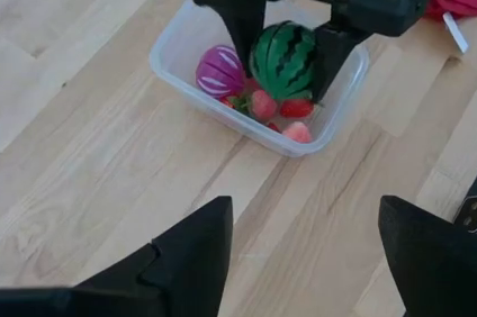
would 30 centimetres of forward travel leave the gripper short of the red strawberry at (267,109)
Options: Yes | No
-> No
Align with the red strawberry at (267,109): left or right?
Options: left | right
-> left
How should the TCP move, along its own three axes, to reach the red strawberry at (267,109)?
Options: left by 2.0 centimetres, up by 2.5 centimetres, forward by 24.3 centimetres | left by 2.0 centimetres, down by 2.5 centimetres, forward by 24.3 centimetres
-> left by 2.0 centimetres, down by 2.5 centimetres, forward by 24.3 centimetres
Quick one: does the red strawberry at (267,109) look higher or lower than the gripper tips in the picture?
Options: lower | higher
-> higher
